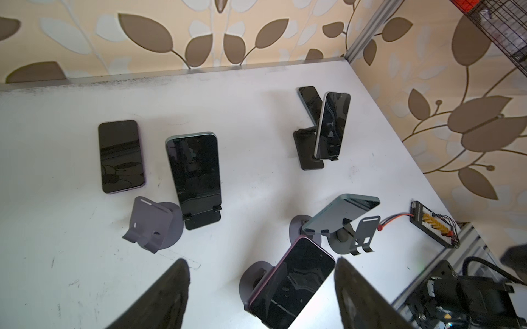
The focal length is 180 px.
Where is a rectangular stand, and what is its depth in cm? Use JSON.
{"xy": [304, 136], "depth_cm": 53.4}
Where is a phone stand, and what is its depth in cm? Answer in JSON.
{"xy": [156, 220], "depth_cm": 27.4}
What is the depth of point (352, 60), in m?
0.804
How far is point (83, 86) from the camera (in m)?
0.411
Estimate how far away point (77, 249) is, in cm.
30.5
